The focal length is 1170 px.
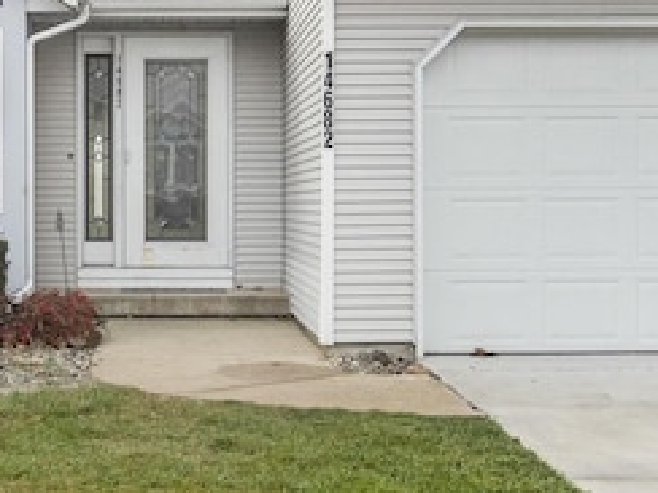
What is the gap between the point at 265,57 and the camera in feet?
37.0

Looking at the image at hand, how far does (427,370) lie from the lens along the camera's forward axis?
8.52m

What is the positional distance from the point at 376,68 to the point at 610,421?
3.20 m

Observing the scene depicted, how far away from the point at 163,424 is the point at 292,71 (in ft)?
16.6

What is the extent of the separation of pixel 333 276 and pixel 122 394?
7.46ft

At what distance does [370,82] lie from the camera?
8.80m

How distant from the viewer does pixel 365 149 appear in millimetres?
8835

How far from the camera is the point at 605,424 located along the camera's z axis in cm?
687

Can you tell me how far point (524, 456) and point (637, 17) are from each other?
14.2 ft

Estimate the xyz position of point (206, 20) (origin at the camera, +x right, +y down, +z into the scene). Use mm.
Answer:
(-1150, -2127, 10874)

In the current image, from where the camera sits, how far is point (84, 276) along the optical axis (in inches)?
435

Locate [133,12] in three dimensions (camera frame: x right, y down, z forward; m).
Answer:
(-1.80, -2.16, 10.59)

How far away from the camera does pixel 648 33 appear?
9206 mm

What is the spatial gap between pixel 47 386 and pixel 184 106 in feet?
14.5

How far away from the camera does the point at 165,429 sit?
245 inches

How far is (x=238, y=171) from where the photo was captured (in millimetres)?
11228

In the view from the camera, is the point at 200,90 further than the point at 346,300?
Yes

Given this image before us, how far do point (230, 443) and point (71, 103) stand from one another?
5.84m

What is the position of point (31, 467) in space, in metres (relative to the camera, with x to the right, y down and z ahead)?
(-1.37, 1.02, 5.35)
